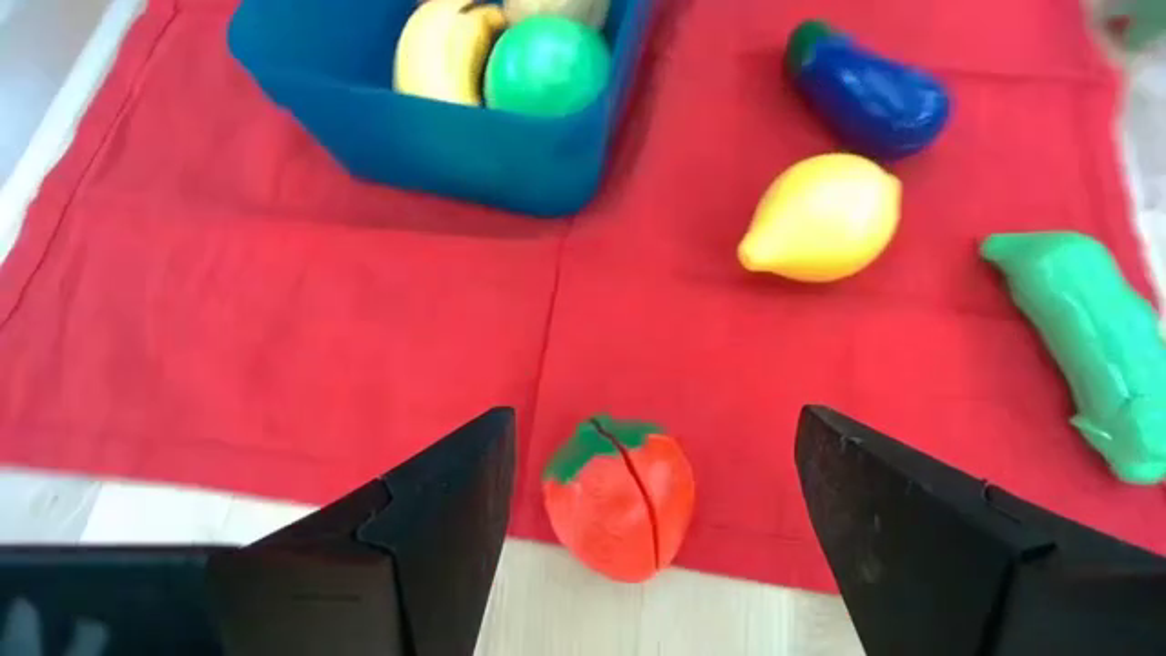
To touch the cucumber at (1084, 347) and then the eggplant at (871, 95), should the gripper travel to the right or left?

left

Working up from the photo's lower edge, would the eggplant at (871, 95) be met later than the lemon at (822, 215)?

yes

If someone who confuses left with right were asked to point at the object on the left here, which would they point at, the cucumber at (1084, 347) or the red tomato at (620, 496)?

the cucumber

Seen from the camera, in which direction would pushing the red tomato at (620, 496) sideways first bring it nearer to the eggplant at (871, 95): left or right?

right

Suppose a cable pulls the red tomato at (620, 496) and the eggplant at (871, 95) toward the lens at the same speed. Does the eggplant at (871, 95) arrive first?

no

